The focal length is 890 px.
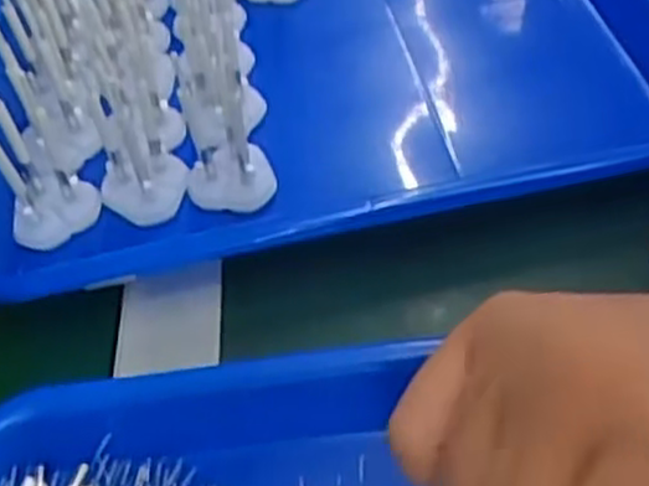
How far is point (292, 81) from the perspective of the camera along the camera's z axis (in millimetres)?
445

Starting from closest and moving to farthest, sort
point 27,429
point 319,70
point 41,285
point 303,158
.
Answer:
point 27,429 < point 41,285 < point 303,158 < point 319,70

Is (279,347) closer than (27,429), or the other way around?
(27,429)

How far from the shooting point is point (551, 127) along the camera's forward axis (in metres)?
0.41

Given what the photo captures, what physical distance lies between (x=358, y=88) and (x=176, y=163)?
10.1 centimetres

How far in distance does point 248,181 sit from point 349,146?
0.184ft

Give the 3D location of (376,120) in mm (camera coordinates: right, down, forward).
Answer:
(25, -59, 421)

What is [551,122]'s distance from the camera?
16.25 inches

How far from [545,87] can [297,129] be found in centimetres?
12.7

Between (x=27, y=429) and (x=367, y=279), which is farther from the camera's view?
(x=367, y=279)

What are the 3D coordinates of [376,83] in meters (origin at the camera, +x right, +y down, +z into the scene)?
(0.026, -0.080, 0.440)

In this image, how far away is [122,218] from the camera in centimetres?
38.6

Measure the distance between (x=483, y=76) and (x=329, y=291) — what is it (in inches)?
5.96

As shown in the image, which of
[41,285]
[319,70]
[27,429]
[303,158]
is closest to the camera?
[27,429]

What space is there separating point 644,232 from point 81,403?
0.772ft

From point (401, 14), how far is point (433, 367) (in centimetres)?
30.0

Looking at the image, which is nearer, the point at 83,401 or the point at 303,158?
the point at 83,401

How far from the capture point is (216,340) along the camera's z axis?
0.36 meters

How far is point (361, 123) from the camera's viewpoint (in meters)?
0.42

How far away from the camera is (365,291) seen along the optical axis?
37.0 centimetres

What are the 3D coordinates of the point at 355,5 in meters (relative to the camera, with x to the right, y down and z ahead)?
(0.017, -0.131, 0.482)

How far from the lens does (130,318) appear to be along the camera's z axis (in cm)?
36.4

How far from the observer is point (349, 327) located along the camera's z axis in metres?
0.37
